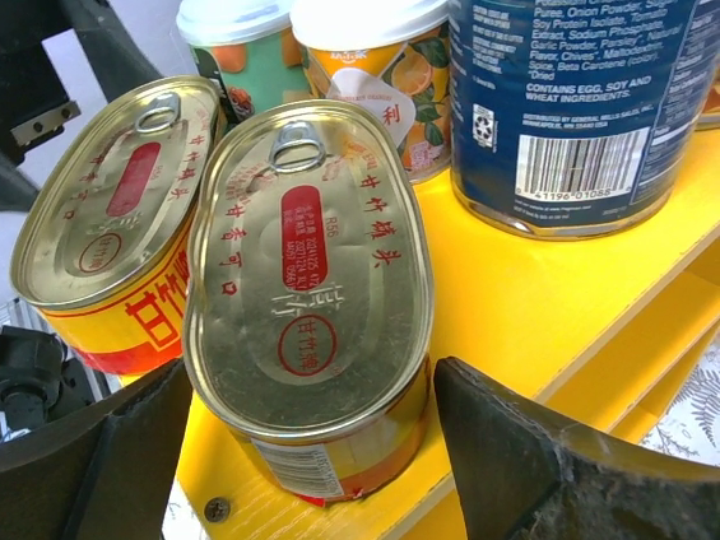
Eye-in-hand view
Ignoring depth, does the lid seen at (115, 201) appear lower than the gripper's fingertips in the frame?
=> no
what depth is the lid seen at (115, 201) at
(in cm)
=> approx. 18.8 cm
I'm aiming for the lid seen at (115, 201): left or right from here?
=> left
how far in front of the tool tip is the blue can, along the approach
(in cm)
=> approx. 5.6 cm
